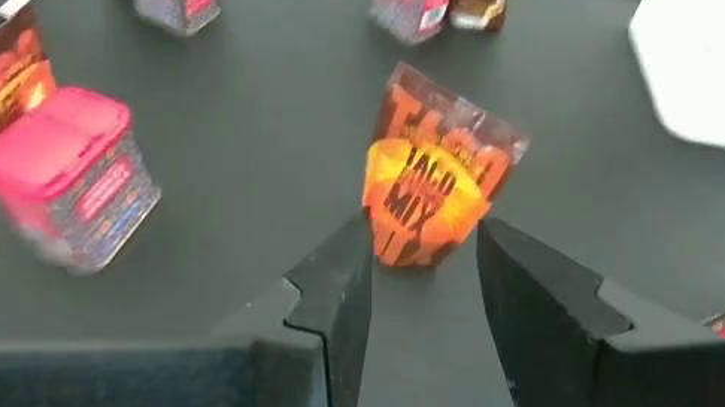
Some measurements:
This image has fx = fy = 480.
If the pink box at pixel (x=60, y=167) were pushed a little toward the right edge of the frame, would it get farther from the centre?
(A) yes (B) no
(B)
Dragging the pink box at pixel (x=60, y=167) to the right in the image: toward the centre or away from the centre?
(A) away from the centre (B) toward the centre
(B)
